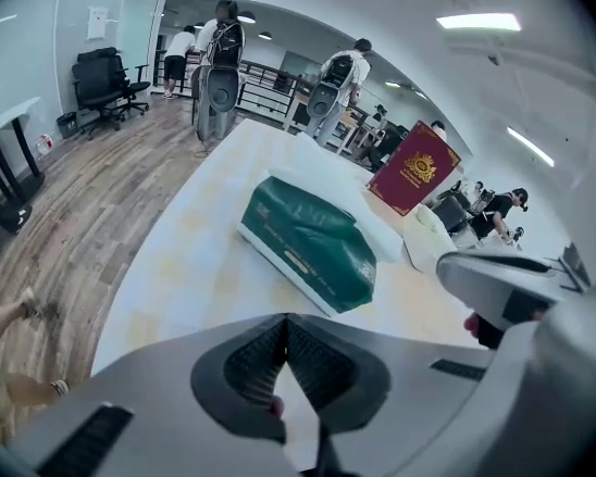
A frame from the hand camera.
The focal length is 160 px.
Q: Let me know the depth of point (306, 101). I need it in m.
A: 2.008
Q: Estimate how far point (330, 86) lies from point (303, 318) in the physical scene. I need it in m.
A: 2.337
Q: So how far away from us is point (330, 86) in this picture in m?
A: 1.496
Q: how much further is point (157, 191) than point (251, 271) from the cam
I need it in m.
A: 0.800
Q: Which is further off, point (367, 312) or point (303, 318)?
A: point (367, 312)
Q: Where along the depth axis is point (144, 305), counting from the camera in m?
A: 0.116
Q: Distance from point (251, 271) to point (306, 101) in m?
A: 2.759
